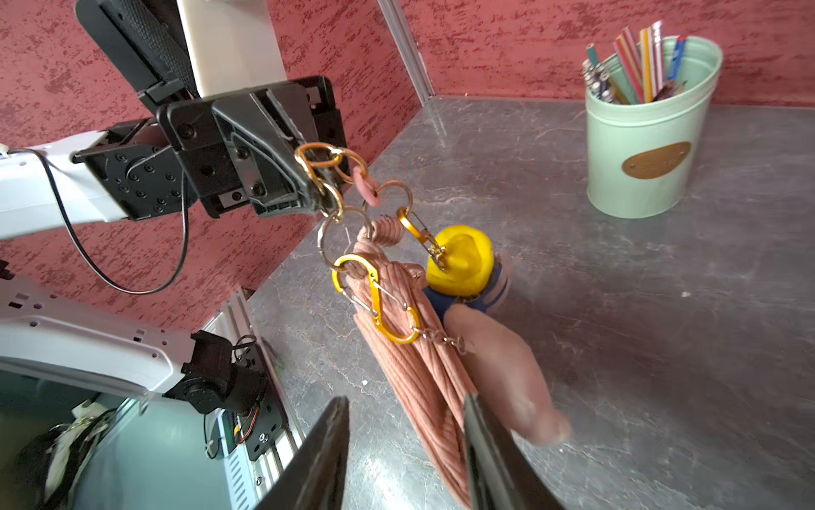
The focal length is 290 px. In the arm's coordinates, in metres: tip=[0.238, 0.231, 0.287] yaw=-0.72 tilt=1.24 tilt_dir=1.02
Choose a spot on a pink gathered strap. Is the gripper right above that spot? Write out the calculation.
Pink gathered strap: at (422, 367)
Spot straight below the gripper: (531, 488)
Error right in the picture ≈ -0.011 m
Error up in the picture ≈ 0.033 m
Picture right, in the arm's axes = (cos(yaw), sin(yaw)) = (cos(-0.72), sin(-0.72)) = (0.752, -0.659)
Picture up, in the arm's axes = (-sin(yaw), cos(yaw)) = (0.659, 0.752)
Move = error right × picture right + error up × picture up = -0.011 × (0.752, -0.659) + 0.033 × (0.659, 0.752) = (0.013, 0.032) m
New position = tip + move = (0.238, 0.231) + (0.013, 0.032) = (0.251, 0.263) m
Distance to move = √(0.013² + 0.032²) = 0.035 m
Lined up (within 0.02 m)? 0.035 ≥ 0.02, so no
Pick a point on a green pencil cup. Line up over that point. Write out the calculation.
Green pencil cup: at (643, 139)
Spot straight below the gripper: (531, 488)
Error right in the picture ≈ 0.200 m
Error up in the picture ≈ 0.247 m
Picture right, in the arm's axes = (cos(yaw), sin(yaw)) = (cos(-0.72), sin(-0.72)) = (0.752, -0.659)
Picture up, in the arm's axes = (-sin(yaw), cos(yaw)) = (0.659, 0.752)
Move = error right × picture right + error up × picture up = 0.200 × (0.752, -0.659) + 0.247 × (0.659, 0.752) = (0.313, 0.054) m
New position = tip + move = (0.238, 0.231) + (0.313, 0.054) = (0.551, 0.285) m
Distance to move = √(0.313² + 0.054²) = 0.318 m
Lined up before moving (within 0.02 m)? 0.318 ≥ 0.02, so no
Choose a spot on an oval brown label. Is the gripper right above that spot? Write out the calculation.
Oval brown label: at (649, 165)
Spot straight below the gripper: (531, 488)
Error right in the picture ≈ 0.207 m
Error up in the picture ≈ 0.244 m
Picture right, in the arm's axes = (cos(yaw), sin(yaw)) = (cos(-0.72), sin(-0.72)) = (0.752, -0.659)
Picture up, in the arm's axes = (-sin(yaw), cos(yaw)) = (0.659, 0.752)
Move = error right × picture right + error up × picture up = 0.207 × (0.752, -0.659) + 0.244 × (0.659, 0.752) = (0.316, 0.047) m
New position = tip + move = (0.238, 0.231) + (0.316, 0.047) = (0.554, 0.278) m
Distance to move = √(0.316² + 0.047²) = 0.319 m
Lined up (within 0.02 m)? 0.319 ≥ 0.02, so no
